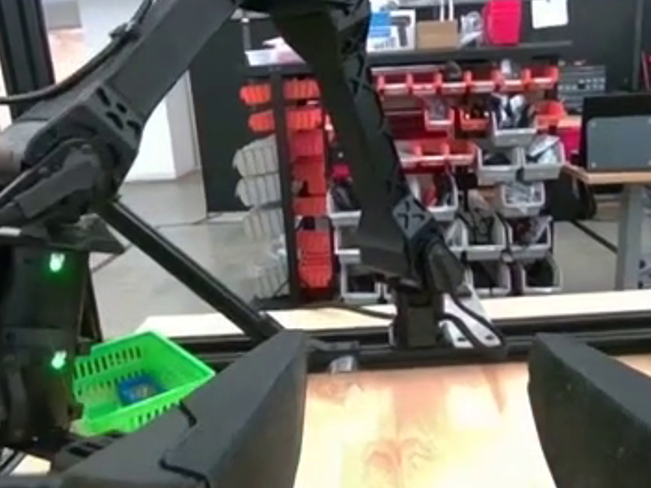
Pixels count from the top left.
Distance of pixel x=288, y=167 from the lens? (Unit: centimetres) 267.9 centimetres.
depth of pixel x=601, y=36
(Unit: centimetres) 457.5 centimetres.
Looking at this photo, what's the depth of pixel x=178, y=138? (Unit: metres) 5.062 metres.
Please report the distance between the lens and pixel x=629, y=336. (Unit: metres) 0.610 metres.
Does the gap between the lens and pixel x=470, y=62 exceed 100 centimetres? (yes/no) Yes.
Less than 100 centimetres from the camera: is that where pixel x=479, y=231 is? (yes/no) No.
